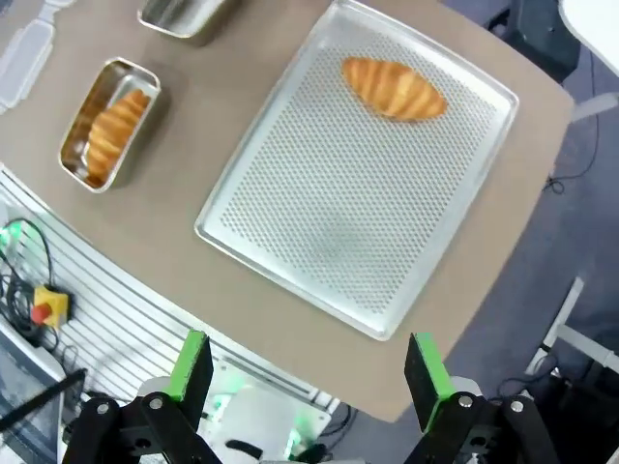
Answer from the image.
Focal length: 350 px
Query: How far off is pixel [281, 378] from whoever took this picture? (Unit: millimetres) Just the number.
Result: 632
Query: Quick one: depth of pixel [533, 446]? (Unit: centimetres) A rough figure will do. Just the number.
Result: 6
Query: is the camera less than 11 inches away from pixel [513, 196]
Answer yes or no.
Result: no
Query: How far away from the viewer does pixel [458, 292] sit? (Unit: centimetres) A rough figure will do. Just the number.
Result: 46
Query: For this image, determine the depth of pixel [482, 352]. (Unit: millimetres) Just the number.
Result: 1344
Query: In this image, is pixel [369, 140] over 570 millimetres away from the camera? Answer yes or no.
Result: no
